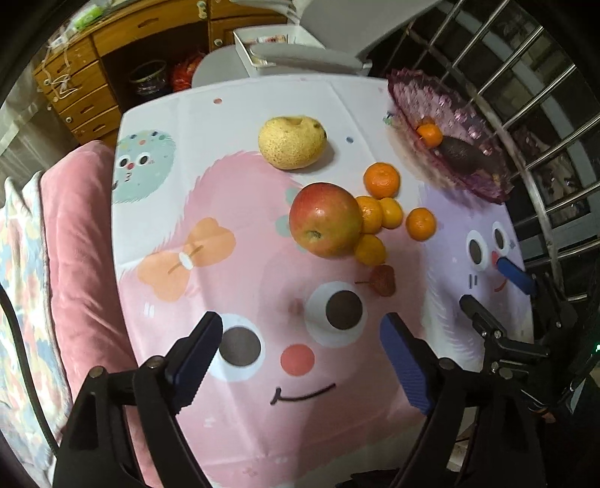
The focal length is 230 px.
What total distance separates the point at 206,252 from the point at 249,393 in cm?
15.1

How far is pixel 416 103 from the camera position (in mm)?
316

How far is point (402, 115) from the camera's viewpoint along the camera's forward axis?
0.756 feet

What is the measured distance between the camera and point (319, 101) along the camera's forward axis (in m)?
0.300

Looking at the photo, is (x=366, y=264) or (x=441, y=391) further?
(x=366, y=264)

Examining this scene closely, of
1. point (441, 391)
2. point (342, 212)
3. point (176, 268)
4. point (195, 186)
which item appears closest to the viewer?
point (441, 391)

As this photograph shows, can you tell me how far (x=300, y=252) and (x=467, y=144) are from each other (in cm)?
34.2

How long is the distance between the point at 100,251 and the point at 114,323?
155mm

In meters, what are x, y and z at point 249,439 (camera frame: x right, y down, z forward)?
(-0.053, 0.199, 0.186)

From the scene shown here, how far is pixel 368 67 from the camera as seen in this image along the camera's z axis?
1.452 ft

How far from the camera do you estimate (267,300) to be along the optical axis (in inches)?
8.84

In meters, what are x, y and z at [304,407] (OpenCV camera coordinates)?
(0.006, 0.161, 0.205)

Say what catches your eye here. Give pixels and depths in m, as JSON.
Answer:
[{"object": "apple", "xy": [324, 219], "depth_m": 0.192}, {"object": "table", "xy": [239, 123], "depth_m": 0.266}]

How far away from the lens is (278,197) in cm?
25.1

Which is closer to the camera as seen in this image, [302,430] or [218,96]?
[302,430]

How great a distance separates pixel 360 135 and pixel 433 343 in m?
0.305

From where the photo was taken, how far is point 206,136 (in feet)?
0.833

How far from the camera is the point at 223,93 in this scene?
0.275 metres
